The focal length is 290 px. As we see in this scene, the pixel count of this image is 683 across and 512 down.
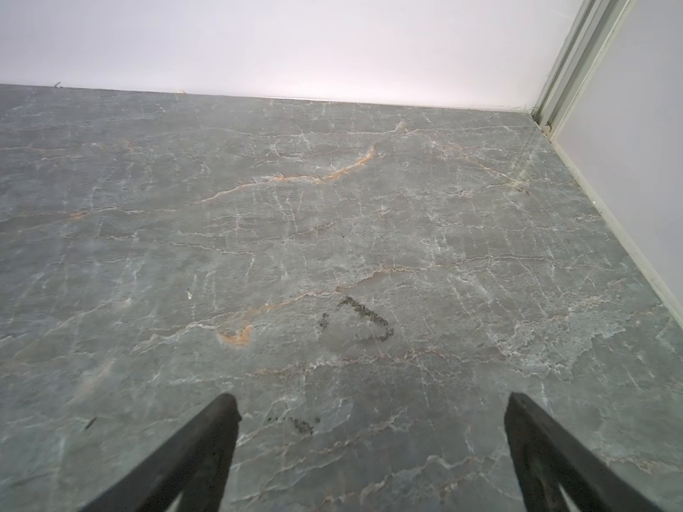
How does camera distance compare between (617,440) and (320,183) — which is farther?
(320,183)

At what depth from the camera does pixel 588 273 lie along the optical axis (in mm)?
210

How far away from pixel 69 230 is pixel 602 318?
40.5 cm

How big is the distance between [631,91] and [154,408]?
47.1 cm

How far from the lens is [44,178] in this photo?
28.5 centimetres

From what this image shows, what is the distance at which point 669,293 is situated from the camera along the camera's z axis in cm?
20.3

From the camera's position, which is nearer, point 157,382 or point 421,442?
point 421,442

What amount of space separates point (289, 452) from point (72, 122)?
0.398 m

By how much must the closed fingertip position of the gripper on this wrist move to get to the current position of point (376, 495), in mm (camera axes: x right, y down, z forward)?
(8, 60, 45)

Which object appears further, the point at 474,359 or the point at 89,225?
the point at 89,225

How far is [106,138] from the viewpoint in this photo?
0.324 metres

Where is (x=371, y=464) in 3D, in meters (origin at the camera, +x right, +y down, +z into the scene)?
(0.016, 0.099, 0.148)

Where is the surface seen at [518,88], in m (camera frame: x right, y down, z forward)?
(0.252, -0.223, 0.375)

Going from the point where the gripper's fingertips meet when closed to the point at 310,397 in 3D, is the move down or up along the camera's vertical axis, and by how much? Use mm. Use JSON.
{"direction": "down", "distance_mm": 27}

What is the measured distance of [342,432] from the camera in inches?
6.18

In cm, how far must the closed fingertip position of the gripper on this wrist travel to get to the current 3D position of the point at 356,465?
7.3

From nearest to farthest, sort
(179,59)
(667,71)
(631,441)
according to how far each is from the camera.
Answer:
(631,441) < (667,71) < (179,59)

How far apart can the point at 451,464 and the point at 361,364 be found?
0.217 feet

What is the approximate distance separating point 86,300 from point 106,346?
4.1cm

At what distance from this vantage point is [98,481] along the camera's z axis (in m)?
0.152

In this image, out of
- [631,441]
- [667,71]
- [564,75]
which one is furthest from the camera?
[564,75]

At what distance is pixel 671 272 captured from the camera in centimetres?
21.0

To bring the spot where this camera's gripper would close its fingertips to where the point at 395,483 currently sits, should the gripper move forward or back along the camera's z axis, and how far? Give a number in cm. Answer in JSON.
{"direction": "forward", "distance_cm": 4.7}

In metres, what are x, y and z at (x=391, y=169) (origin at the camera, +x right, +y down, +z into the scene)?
(0.053, -0.084, 0.289)

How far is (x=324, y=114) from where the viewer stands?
355 mm

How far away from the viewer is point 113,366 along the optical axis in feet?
0.601

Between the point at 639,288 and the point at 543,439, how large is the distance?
0.223m
